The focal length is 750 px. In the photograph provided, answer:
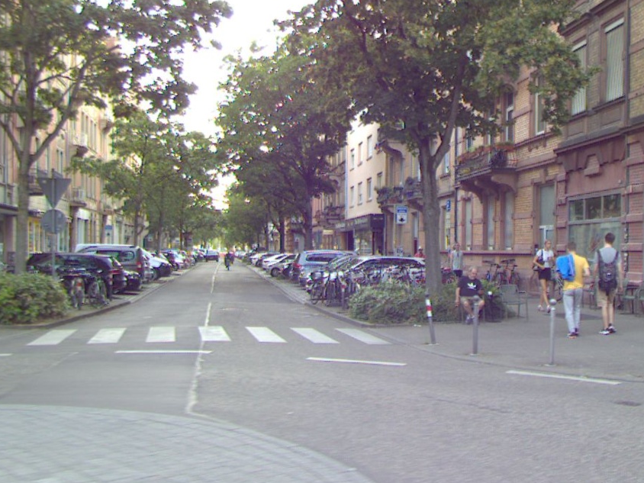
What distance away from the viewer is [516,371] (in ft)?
31.1

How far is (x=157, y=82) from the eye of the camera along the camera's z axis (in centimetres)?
1991

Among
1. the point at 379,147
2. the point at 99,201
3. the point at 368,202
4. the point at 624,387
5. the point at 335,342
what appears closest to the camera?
the point at 624,387

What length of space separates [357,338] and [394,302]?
3966 millimetres

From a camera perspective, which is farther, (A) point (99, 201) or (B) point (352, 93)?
(A) point (99, 201)

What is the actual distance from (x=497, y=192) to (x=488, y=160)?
209 centimetres

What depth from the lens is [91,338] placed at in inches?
517

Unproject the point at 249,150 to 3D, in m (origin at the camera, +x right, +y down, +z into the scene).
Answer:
(-4.01, -4.90, 42.63)

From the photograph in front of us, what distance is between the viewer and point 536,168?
2430cm

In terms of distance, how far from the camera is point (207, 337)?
13113 millimetres

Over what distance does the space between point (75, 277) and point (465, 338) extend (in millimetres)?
11239

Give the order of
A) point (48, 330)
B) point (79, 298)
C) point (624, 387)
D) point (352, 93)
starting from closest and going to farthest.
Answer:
1. point (624, 387)
2. point (48, 330)
3. point (352, 93)
4. point (79, 298)

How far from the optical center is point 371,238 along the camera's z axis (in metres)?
51.7

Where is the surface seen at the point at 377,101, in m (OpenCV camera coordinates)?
(1.33, -3.20, 17.92)

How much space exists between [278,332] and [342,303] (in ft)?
24.2

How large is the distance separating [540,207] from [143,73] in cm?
1340

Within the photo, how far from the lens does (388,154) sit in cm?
4685

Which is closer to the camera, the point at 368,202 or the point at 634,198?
the point at 634,198

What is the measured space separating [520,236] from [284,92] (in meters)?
20.0

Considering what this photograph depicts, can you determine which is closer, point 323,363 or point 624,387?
point 624,387

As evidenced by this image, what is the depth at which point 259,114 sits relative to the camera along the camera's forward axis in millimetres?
40872

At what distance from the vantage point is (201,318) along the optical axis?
16.8 metres

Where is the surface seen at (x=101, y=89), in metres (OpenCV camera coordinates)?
(-5.54, -3.69, 19.30)
